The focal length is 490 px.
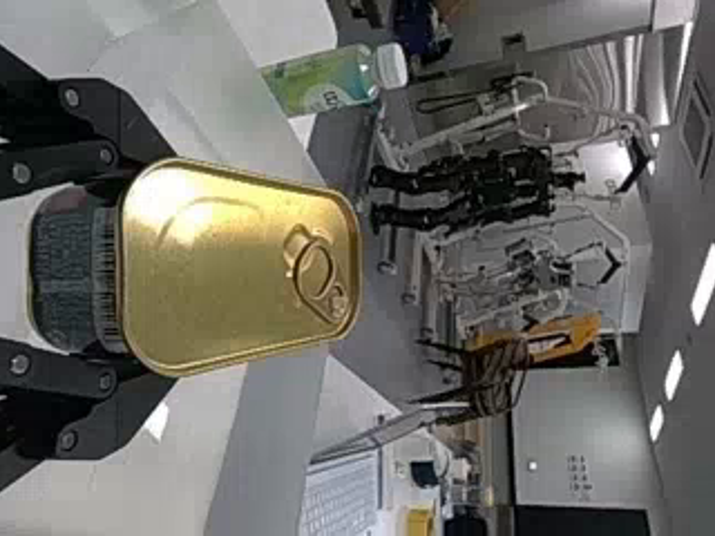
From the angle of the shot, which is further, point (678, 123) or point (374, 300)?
point (678, 123)

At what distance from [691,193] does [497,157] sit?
3279 mm

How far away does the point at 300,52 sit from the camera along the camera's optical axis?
696 mm

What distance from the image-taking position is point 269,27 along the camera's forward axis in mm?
619

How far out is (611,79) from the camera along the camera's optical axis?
5.181 metres

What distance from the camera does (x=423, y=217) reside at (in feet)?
10.578

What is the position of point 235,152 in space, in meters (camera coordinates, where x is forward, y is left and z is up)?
(0.479, 0.118, 0.112)

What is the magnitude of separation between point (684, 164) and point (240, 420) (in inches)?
226.38

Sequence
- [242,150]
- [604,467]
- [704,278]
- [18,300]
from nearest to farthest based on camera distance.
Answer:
[18,300]
[242,150]
[704,278]
[604,467]

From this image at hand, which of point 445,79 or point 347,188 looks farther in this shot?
point 445,79

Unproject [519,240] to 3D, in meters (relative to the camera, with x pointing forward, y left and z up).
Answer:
(4.589, -1.563, 0.270)

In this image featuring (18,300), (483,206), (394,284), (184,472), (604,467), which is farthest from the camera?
(604,467)

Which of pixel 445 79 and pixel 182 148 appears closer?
pixel 182 148

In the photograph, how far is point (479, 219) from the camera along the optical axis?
3.289 m

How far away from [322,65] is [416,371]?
383.6 cm

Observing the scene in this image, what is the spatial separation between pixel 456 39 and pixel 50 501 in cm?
525.5

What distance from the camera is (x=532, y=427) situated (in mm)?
7265

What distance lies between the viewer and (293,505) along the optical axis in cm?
39.2

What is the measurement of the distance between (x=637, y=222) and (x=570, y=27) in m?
2.789

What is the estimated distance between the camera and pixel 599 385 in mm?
7067

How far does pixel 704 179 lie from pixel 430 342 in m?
3.108

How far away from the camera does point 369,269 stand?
10.917ft

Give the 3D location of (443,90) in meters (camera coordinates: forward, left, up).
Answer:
(4.627, -0.833, 1.718)
